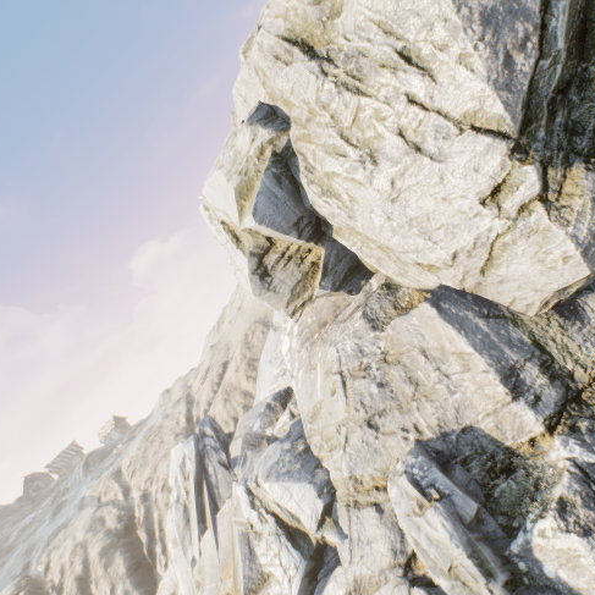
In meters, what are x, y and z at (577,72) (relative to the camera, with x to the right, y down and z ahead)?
(7.25, -5.82, 9.75)

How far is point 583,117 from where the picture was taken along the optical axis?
981 centimetres

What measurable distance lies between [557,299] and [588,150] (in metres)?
4.18

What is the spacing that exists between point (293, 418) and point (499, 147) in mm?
14294

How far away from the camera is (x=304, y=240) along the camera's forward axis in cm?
1654

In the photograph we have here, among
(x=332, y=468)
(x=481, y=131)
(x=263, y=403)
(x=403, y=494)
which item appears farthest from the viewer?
(x=263, y=403)

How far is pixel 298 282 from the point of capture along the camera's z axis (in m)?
19.2

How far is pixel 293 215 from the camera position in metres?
16.3

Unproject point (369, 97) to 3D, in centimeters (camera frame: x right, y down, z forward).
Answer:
(222, -615, 1184)

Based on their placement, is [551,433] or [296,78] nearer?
[551,433]

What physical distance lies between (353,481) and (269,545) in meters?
4.63

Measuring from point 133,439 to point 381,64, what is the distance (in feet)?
195

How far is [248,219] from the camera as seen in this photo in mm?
16364

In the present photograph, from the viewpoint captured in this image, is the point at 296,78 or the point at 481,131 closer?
the point at 481,131

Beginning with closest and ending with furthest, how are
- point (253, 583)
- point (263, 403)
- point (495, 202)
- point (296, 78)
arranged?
point (495, 202) → point (296, 78) → point (253, 583) → point (263, 403)

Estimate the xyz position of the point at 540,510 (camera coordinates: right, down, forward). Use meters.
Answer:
(6.43, 5.61, 10.11)

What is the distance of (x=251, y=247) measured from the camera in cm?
1874

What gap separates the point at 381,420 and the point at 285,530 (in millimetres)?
6023

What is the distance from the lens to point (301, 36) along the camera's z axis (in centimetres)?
1361

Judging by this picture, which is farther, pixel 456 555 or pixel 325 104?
pixel 325 104

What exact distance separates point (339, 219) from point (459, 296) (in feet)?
17.4

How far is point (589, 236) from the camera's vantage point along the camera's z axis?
970 cm

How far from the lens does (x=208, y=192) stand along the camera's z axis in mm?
20299
